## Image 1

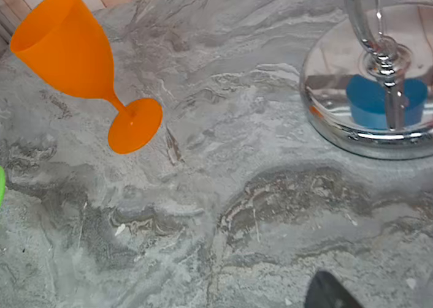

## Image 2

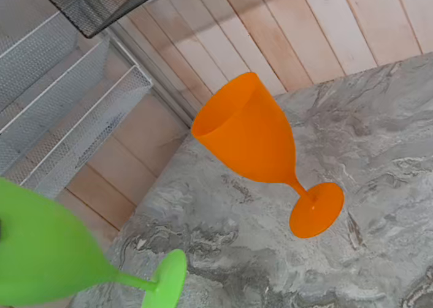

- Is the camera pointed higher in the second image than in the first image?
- Yes.
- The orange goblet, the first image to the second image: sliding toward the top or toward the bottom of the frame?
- Toward the bottom.
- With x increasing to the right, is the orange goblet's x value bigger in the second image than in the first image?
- Yes.
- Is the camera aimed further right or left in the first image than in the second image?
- Right.
